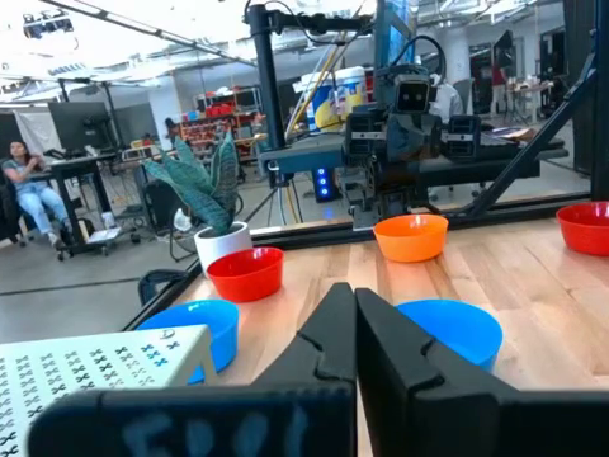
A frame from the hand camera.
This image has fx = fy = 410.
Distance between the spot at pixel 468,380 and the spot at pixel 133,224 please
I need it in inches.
179.1 inches or so.
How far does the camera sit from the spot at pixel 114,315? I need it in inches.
Estimated at 96.6 inches.
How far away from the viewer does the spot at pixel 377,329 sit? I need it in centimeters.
It's 8.0 centimeters away.
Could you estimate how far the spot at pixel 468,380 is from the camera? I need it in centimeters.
6.0 centimeters or so.
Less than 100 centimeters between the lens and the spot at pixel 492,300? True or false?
true
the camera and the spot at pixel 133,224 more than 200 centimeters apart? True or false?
true
